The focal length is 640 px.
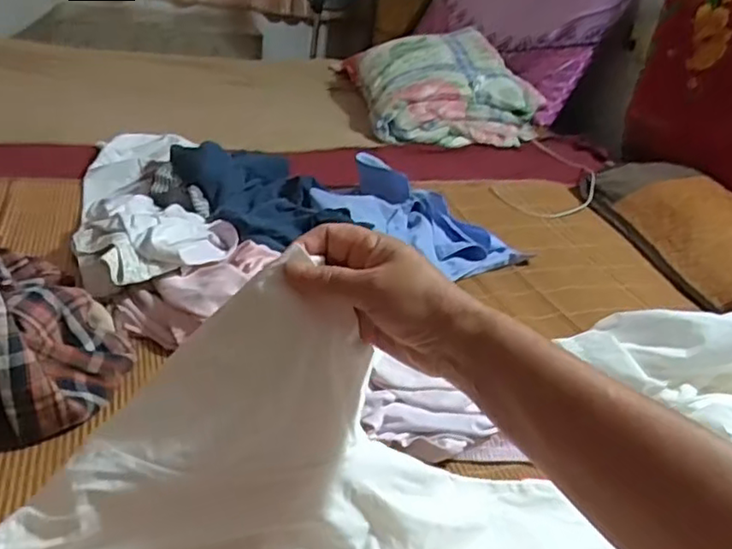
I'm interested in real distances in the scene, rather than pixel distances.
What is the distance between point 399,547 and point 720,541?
0.792 ft

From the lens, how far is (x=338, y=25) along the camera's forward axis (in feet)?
8.621

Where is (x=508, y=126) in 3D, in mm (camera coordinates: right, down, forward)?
(359, -372, 1624)

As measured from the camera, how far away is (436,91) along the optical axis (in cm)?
153.5

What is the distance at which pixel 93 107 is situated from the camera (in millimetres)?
1574

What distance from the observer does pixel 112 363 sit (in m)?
0.648

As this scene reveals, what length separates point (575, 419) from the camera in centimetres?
35.3

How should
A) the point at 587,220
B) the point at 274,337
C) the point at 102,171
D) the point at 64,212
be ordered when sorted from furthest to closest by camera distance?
1. the point at 587,220
2. the point at 102,171
3. the point at 64,212
4. the point at 274,337

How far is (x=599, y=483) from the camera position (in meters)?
0.347

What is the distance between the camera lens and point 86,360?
0.632 metres

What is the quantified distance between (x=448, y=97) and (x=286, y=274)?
1233mm

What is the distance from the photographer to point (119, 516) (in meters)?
0.387

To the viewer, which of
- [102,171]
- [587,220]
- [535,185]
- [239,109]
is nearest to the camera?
[102,171]

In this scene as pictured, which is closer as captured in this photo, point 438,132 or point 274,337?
point 274,337

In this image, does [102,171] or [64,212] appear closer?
[64,212]

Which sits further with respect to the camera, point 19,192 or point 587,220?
point 587,220

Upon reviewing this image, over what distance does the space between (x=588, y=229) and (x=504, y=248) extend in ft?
0.736

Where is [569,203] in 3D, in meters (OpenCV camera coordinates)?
(0.426, -0.148, 1.351)

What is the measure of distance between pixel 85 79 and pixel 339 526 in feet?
5.268

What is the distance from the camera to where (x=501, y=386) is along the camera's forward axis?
380mm

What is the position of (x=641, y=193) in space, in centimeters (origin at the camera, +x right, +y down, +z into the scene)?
(55.4, -16.2, 129.3)

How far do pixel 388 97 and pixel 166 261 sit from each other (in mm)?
920

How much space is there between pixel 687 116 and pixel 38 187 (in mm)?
1328
